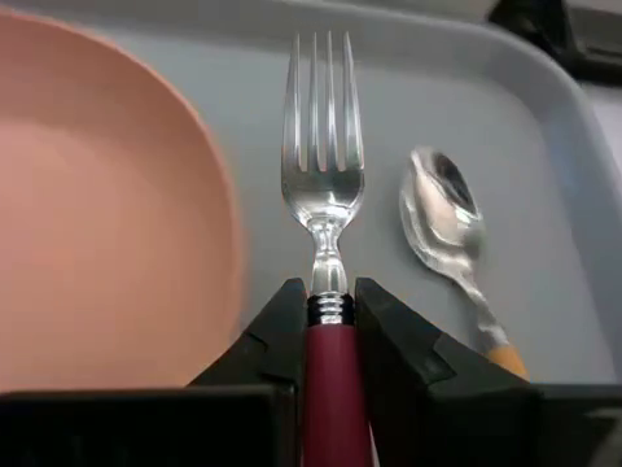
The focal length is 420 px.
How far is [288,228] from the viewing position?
0.762 ft

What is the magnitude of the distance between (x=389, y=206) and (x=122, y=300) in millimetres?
153

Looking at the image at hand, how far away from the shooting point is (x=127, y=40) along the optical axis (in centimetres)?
28.6

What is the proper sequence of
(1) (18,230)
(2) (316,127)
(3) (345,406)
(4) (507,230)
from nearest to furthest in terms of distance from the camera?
(3) (345,406) → (2) (316,127) → (1) (18,230) → (4) (507,230)

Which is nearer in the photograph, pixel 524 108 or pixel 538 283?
pixel 538 283

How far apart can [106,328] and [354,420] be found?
0.149 meters

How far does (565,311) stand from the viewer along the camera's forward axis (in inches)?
9.24

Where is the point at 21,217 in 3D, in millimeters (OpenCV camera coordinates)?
(-147, -8, 209)

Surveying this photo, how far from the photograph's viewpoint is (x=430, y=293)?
228 mm

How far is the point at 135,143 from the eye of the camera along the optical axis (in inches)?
8.83

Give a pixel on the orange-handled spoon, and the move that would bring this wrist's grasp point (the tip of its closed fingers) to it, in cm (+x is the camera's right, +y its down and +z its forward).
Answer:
(451, 214), offset (7.1, -2.9, 13.0)

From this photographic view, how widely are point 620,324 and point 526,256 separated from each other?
58 mm

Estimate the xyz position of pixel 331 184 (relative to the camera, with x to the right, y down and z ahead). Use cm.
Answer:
(0.5, -1.3, 11.4)

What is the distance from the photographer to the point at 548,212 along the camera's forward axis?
0.270 m

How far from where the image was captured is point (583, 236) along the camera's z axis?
26.1 centimetres

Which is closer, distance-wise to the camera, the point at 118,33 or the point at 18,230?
the point at 18,230

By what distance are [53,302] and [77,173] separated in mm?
73

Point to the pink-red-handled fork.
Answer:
(324,195)

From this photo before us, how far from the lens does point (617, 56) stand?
34.3cm
